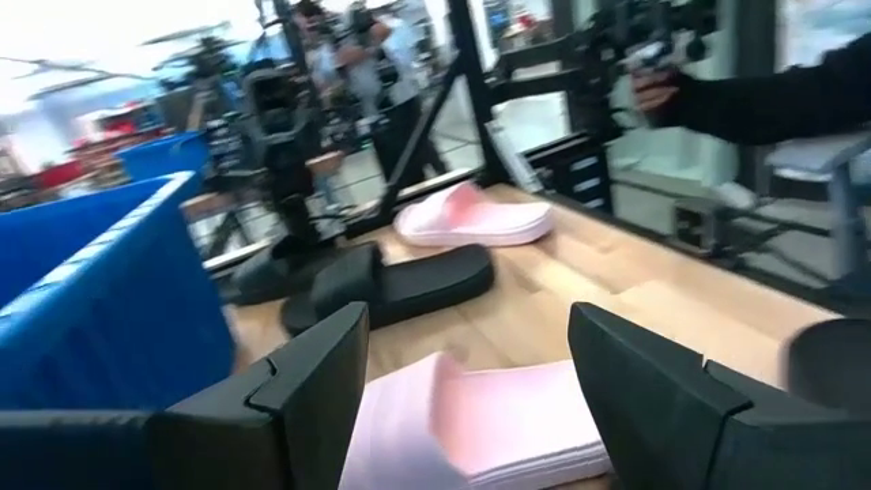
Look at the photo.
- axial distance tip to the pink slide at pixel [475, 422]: 134 mm
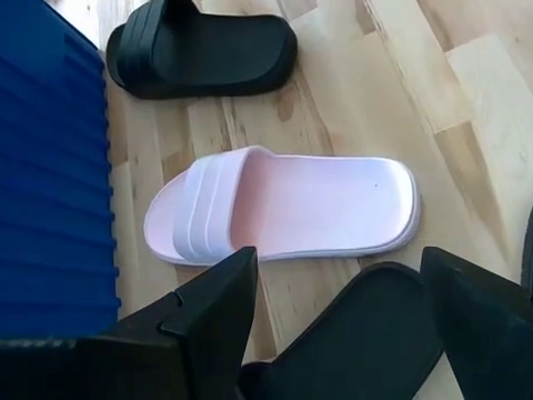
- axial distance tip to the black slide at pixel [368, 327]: 116 mm
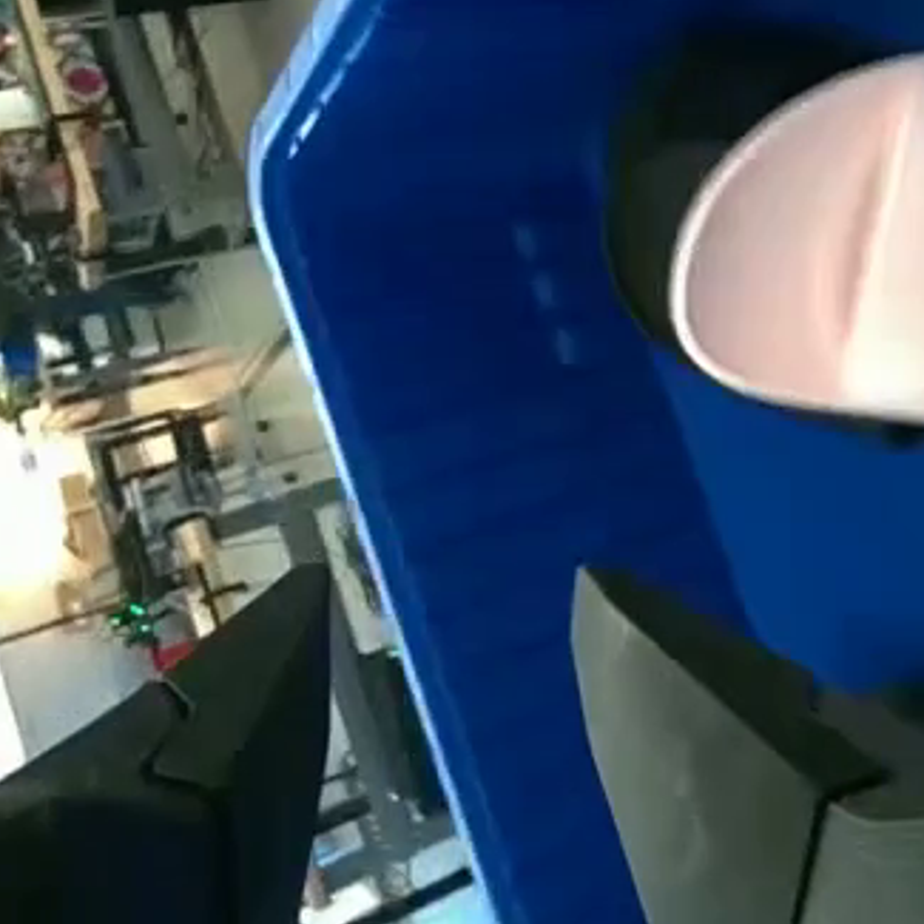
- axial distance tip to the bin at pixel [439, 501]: 326 mm
